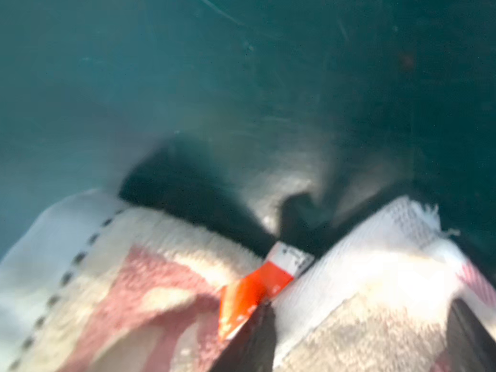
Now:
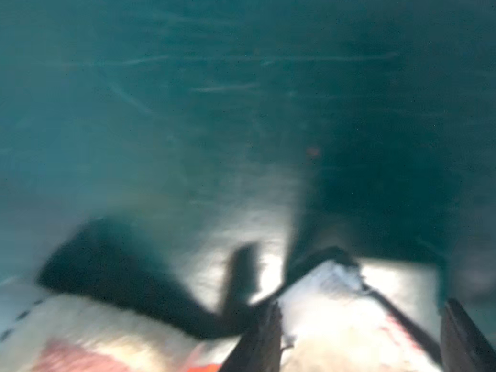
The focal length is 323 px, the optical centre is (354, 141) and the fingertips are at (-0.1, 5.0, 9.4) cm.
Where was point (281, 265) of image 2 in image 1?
[355, 194]
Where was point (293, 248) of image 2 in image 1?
[372, 176]
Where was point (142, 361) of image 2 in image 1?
[217, 275]
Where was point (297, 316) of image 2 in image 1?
[368, 252]
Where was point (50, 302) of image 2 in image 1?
[130, 212]
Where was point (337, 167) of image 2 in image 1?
[433, 80]
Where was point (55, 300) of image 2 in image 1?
[134, 211]
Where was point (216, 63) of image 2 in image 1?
out of view
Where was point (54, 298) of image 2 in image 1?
[133, 209]
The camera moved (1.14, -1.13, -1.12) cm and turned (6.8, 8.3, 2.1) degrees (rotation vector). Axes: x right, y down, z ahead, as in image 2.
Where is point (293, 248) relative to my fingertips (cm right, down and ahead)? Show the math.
Match in image 1: (372, 176)
Lens distortion: small
Corrected for the turn = (372, 176) rotated by (-6.8, -8.3, -2.1) degrees = (327, 216)
Parallax in x = 327 − 293 = 34 px
Pixels from centre = 327 − 354 = -27 px
Depth = (focal length × move right − pixels from centre × move ahead) ÷ parallax = (323 × 1.14 − (-27) × (-1.12)) ÷ 34 = (368.22 − 30.24) ÷ 34 = 337.98 ÷ 34 = 9.9 cm
Right of the camera ≈ -1.9 cm
Down from the camera ≈ 3.1 cm
From the fingertips = (right, down, depth) − fingertips = (-1.9, 3.1, 9.9) − (-0.1, 5.0, 9.4) = (-1.8, -1.9, 0.5) cm
If I closed now, would that point be between the fingertips? maybe
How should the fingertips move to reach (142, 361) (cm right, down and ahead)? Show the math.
Match in image 1: (217, 275)
Lens distortion: small, but non-square pixels can throw off triangulation
Depth by eye ≈ 9.5 cm
Right of the camera ≈ -6.3 cm
Down from the camera ≈ 6.1 cm
From the fingertips = (right, down, depth) − fingertips = (-6.3, 6.1, 9.5) − (-0.1, 5.0, 9.4) = (-6.2, 1.1, 0.1) cm
If I closed now, would that point be between the fingertips? no
